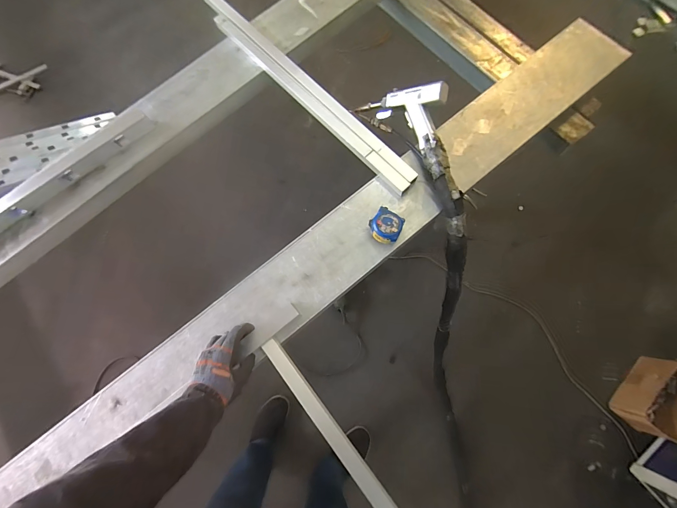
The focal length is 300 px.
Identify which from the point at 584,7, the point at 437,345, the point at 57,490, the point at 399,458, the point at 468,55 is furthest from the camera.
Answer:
the point at 584,7

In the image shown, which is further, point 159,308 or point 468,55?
point 159,308

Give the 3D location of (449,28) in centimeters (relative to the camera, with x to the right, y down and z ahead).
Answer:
(30.1, -61.2, 81.6)

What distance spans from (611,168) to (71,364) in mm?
2498

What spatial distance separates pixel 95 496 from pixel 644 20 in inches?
98.03

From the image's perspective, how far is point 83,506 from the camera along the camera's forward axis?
11.50 inches

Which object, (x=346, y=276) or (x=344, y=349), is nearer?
(x=346, y=276)

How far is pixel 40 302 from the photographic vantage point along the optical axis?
1.264 meters

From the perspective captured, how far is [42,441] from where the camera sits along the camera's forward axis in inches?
22.42

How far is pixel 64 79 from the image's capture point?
5.208 ft

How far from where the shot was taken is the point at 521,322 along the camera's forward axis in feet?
3.954

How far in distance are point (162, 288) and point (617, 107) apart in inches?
90.40

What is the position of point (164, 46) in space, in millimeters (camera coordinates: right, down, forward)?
(-978, -1170, 1715)

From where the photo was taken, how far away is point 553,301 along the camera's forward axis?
1132 mm

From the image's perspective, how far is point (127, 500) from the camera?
1.048ft

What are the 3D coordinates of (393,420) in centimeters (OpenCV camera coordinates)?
(20.7, 62.3, 114.0)

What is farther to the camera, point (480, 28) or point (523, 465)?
point (523, 465)

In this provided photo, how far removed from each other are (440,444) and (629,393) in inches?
25.96

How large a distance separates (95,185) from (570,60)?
114.1cm

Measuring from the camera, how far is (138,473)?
339 mm

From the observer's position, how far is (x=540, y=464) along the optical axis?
114.2cm

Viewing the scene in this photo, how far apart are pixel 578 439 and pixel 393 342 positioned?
2.429ft

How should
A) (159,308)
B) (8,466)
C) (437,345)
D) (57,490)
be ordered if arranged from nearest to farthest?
(57,490) → (8,466) → (437,345) → (159,308)
